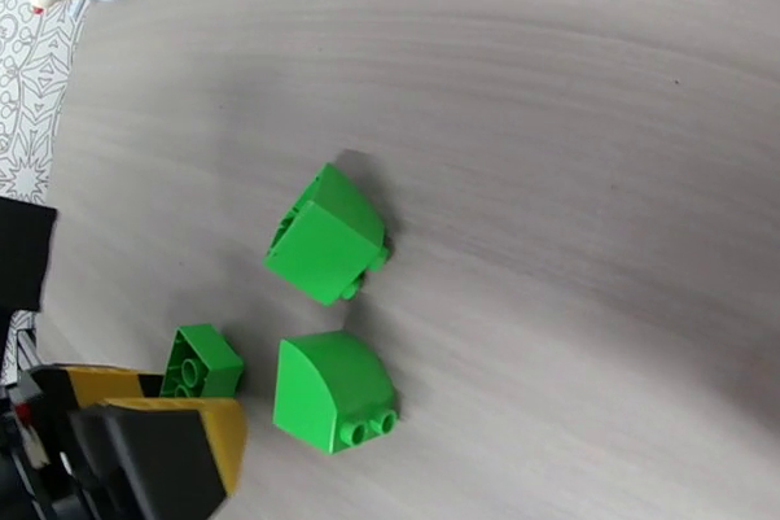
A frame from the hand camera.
Prompt: Is the shorter green brick seen at (205, 367) the wrong answer to 'which is more to the right in this image, the shorter green brick seen at (205, 367) or the green sloped plastic brick seen at (334, 389)?'
Response: Yes.

Prompt: If my eyes are on the shorter green brick seen at (205, 367) and I'm where the camera is, should I glance right or left to spot the green sloped plastic brick seen at (334, 389)?
Response: Right.

